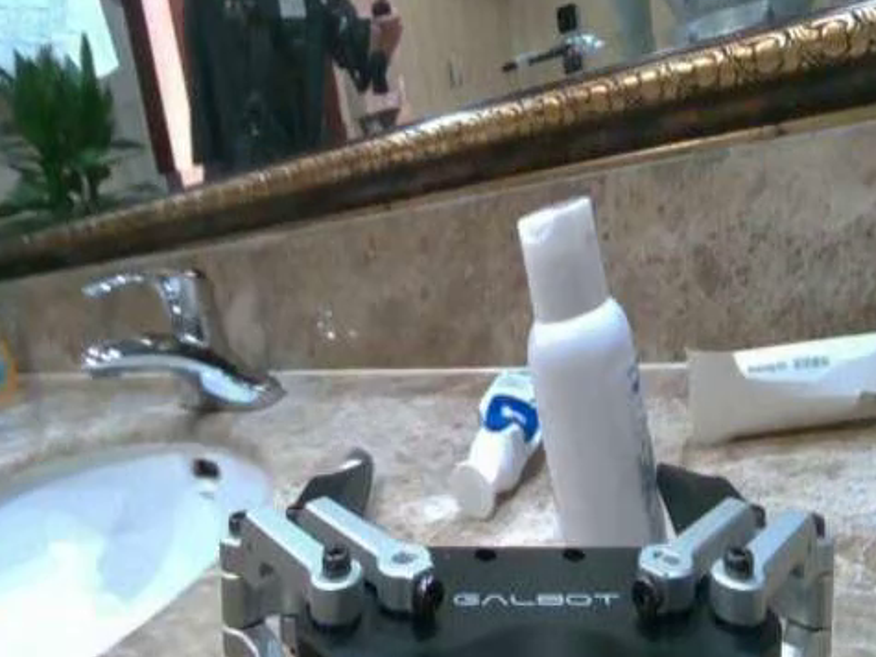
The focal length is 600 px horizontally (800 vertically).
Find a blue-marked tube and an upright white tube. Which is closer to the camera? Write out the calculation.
Blue-marked tube: at (498, 441), depth ≈ 36.9 cm
Upright white tube: at (578, 377), depth ≈ 19.6 cm
Compare the depths: 19.6 < 36.9
Closer to the camera: upright white tube
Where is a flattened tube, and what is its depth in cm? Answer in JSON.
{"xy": [838, 366], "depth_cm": 33.6}
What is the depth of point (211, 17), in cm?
155.4
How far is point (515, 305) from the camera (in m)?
0.539
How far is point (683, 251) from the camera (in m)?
0.461
